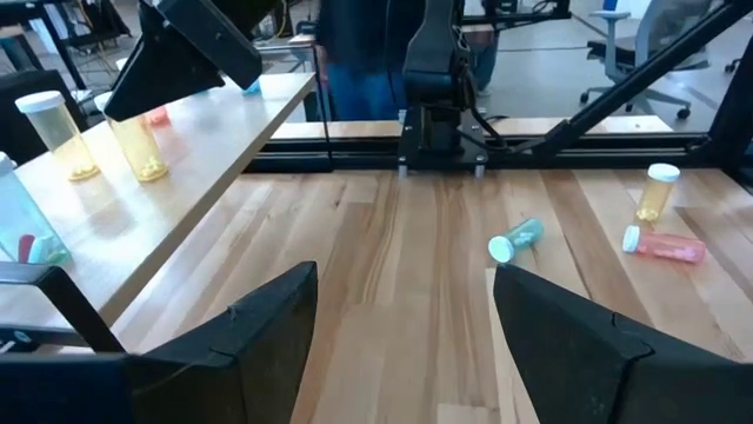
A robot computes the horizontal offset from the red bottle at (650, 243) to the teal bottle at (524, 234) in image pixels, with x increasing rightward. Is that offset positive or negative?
negative
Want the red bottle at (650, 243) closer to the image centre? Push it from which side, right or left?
right
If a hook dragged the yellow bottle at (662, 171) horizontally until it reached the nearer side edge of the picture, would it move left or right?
right
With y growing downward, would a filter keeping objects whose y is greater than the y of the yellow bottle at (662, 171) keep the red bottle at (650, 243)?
yes
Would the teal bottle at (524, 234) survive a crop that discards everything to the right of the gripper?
no
